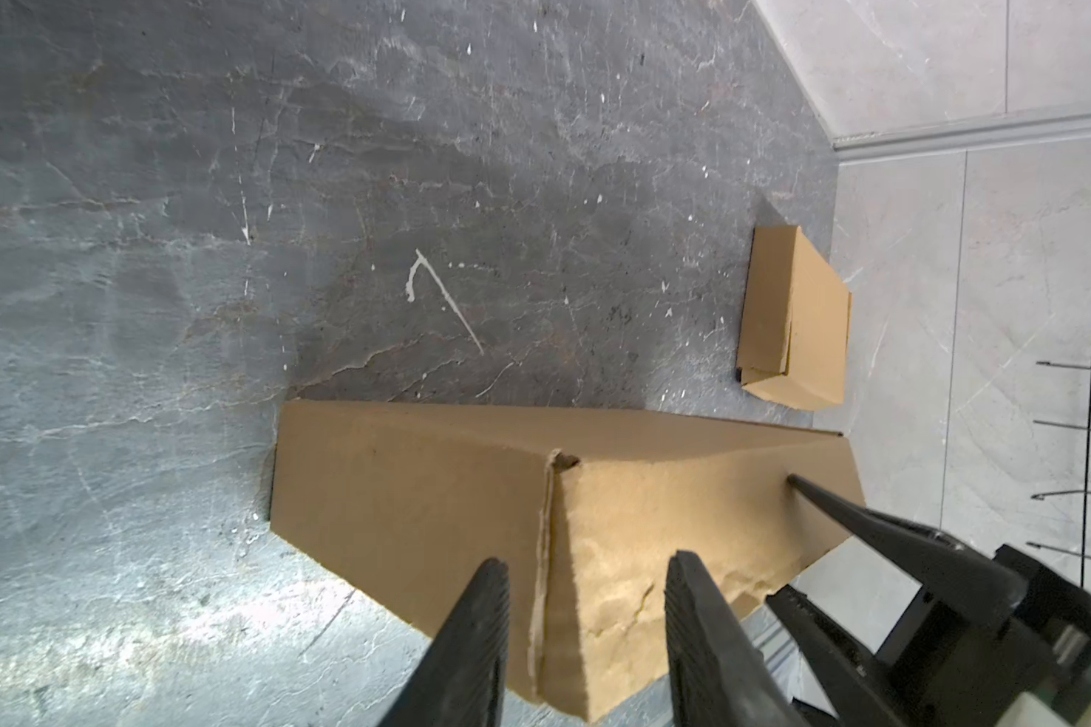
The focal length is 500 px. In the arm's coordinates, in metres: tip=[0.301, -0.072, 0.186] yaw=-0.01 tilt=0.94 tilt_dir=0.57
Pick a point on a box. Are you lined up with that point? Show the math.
Box: at (418, 497)
Going straight down, the gripper lands at: (265, 430)
Gap right in the image ≈ 0.008 m
Gap up in the image ≈ -0.004 m
Image right, in the arm's axes = (cos(yaw), sin(yaw)) = (cos(-0.01), sin(-0.01)) = (1.000, -0.010)
Image up, in the arm's axes = (-sin(yaw), cos(yaw)) = (0.010, 1.000)
Move = gap right × image right + gap up × image up = 0.008 × (1.000, -0.010) + (-0.004) × (0.010, 1.000) = (0.008, -0.004) m
Target = tip + move = (0.301, -0.072) + (0.008, -0.004) = (0.309, -0.076) m
Distance to move = √(0.008² + (-0.004)²) = 0.009 m
Lined up (within 0.02 m)? 0.009 < 0.02, so yes
